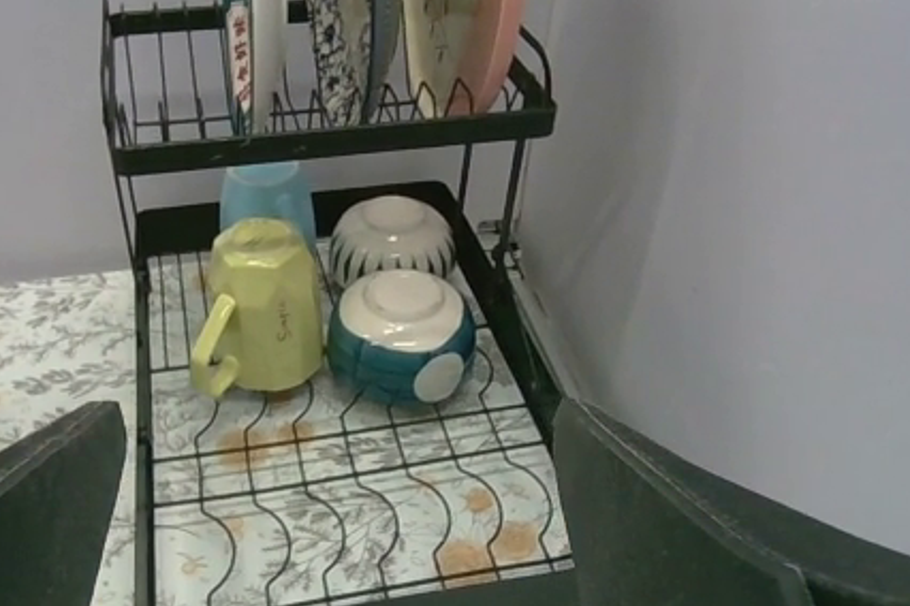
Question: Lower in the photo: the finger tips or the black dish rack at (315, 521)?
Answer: the black dish rack at (315, 521)

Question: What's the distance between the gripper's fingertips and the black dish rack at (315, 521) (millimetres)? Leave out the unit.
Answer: 436

